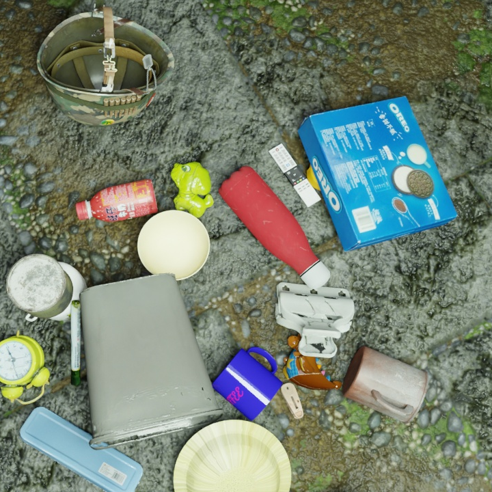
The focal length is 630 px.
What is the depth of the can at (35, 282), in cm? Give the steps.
Edges: (6, 285), (72, 286)
Physical size ≈ 10.4 cm
Size in pixels = √((72 - 6)² + (286 - 285)²) = 66 px
Distance from the camera = focal length · physical size / size in pixels = 630 · 10.4 / 66 = 99.3 cm
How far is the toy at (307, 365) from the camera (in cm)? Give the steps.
Edges: (289, 336), (337, 389)
Physical size ≈ 11.7 cm
Size in pixels = √((337 - 289)² + (389 - 336)²) = 72 px
Distance from the camera = focal length · physical size / size in pixels = 630 · 11.7 / 72 = 102.4 cm
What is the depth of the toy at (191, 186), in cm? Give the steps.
Edges: (196, 161), (196, 217)
Physical size ≈ 9.9 cm
Size in pixels = 217 - 161 = 56 px
Distance from the camera = focal length · physical size / size in pixels = 630 · 9.9 / 56 = 111.4 cm
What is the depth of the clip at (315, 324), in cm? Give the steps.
Edges: (275, 313), (354, 313)
Physical size ≈ 12.9 cm
Size in pixels = 354 - 275 = 79 px
Distance from the camera = focal length · physical size / size in pixels = 630 · 12.9 / 79 = 102.9 cm
